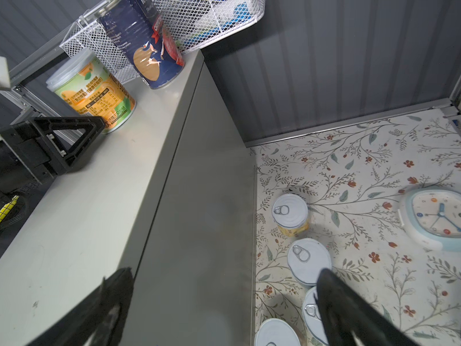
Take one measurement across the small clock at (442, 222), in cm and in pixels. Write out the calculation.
True size ≈ 10.2 cm
Edge pixels: (440, 250), (445, 188)
Size in pixels = √((445 − 440)² + (250 − 188)²) = 62 px
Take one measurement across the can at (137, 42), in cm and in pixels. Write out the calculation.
True size ≈ 7.0 cm
Edge pixels: (123, 53), (163, 23)
Size in pixels = √((163 − 123)² + (53 − 23)²) = 50 px
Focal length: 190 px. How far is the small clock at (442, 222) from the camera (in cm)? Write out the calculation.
Depth = focal length × true size ÷ size in pixels = 190 × 10.2 ÷ 62 = 31.3 cm
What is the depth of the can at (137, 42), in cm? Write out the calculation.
Depth = focal length × true size ÷ size in pixels = 190 × 7.0 ÷ 50 = 26.6 cm
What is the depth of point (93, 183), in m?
0.236
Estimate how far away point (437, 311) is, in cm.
29.4
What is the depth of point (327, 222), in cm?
42.7
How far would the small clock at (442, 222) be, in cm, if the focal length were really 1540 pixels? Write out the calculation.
Depth = focal length × true size ÷ size in pixels = 1540 × 10.2 ÷ 62 = 253.4 cm
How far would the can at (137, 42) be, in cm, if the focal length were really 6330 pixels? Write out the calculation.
Depth = focal length × true size ÷ size in pixels = 6330 × 7.0 ÷ 50 = 886.2 cm
